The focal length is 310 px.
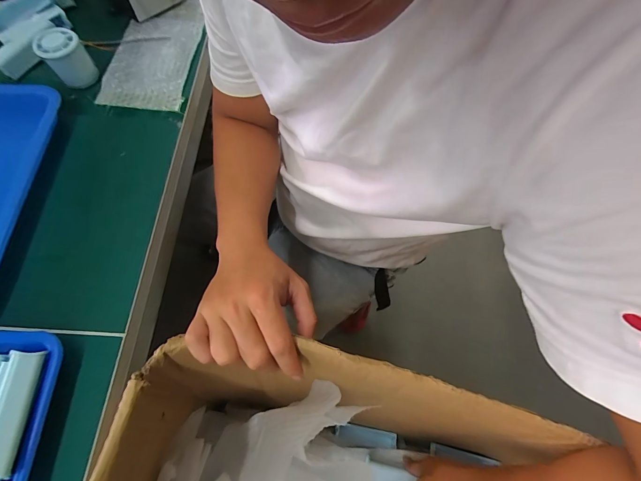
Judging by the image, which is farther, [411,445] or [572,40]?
[411,445]

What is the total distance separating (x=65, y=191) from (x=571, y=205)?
1.706 ft

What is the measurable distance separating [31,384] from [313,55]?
37.7cm

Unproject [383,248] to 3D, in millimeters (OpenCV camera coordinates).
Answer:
(87, 12, 432)

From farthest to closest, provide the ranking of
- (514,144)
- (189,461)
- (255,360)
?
(189,461) → (255,360) → (514,144)

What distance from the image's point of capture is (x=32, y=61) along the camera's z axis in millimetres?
496

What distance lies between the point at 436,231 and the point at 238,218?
203 millimetres

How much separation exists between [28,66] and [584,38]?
0.692 metres

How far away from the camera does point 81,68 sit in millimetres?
457

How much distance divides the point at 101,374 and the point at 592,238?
17.22 inches

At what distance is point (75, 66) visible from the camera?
0.451 metres

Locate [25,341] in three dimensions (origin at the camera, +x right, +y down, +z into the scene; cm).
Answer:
(-30.6, 10.5, 32.4)

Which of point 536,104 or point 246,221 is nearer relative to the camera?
point 536,104

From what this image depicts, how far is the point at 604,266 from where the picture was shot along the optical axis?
132 mm

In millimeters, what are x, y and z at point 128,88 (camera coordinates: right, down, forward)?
(-288, -228, 470)

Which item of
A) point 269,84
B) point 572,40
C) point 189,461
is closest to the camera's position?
point 572,40

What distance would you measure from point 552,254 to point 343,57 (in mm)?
164

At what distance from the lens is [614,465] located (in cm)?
20.3

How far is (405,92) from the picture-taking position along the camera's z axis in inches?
7.13

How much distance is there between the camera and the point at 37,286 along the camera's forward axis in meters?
0.362

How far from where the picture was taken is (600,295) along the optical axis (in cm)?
14.1

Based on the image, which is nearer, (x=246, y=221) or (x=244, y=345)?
(x=244, y=345)

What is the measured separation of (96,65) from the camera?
470 mm
